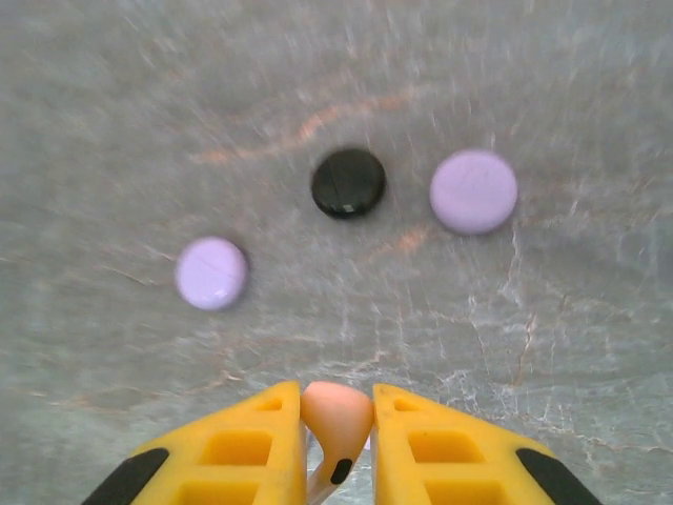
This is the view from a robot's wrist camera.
(1) What depth would a depth sensor at the camera report for the spot at pixel (249, 177)? I need it in centimetres. Answer in JSON.
Solution: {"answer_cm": 30.4}
(2) Work out how far the spot at pixel (204, 173) is from the spot at pixel (435, 173). I need it in centimetres. Answer in JSON.
Solution: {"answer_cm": 17.7}
(3) Estimate the distance that separates the spot at pixel (249, 177) and the spot at pixel (588, 345). I need it in centimetres. Answer in JSON.
Solution: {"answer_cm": 24.2}
(4) I want to know how far the spot at pixel (391, 24) is from the camera. I need it in centimetres. Answer in JSON.
Solution: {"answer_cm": 29.9}
